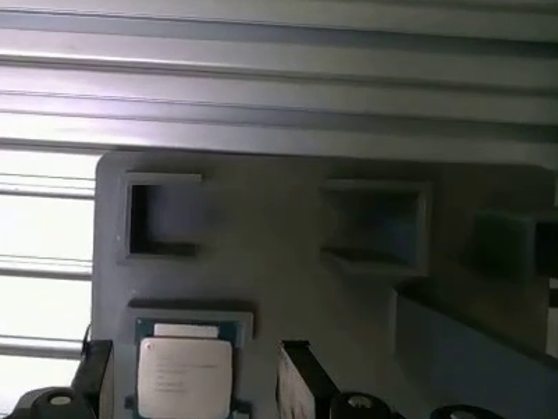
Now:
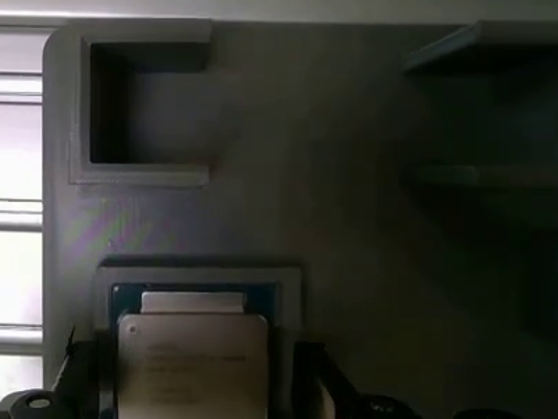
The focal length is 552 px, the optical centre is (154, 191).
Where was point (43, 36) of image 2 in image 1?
[95, 157]
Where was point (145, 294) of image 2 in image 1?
[156, 325]
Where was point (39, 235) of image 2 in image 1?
[88, 284]
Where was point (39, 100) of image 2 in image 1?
[91, 199]
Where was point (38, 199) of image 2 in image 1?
[87, 260]
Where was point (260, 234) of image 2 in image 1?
[230, 288]
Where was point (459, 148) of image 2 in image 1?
[357, 237]
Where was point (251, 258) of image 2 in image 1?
[223, 303]
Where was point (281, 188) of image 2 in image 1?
[244, 260]
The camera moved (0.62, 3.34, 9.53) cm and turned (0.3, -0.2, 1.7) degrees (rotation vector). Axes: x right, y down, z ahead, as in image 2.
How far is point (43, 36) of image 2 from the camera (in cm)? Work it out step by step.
Match in image 1: (95, 157)
Lens distortion: small
With the camera's turn undone = (95, 157) rotated by (-0.3, 0.2, -1.7) degrees = (96, 162)
Shift in y = 162 - 36 = 126 px
Pixels from centre = 162 - 191 = -29 px
Depth = (focal length · move down - pixels from centre · move ahead) / shift = (552 · 3.34 - (-29) · 9.53) / 126 = (1843.68 - (-276.37)) / 126 = 2120.05 / 126 = 16.8 cm
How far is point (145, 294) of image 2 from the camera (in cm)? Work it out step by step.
Match in image 1: (156, 325)
Lens distortion: small
With the camera's turn undone = (156, 325) rotated by (-0.3, 0.2, -1.7) degrees = (162, 328)
Shift in y = 328 - 294 = 34 px
Pixels from centre = 328 - 191 = 137 px
Depth = (focal length · move down - pixels from centre · move ahead) / shift = (552 · 3.34 - 137 · 9.53) / 34 = (1843.68 - 1305.61) / 34 = 538.07 / 34 = 15.8 cm
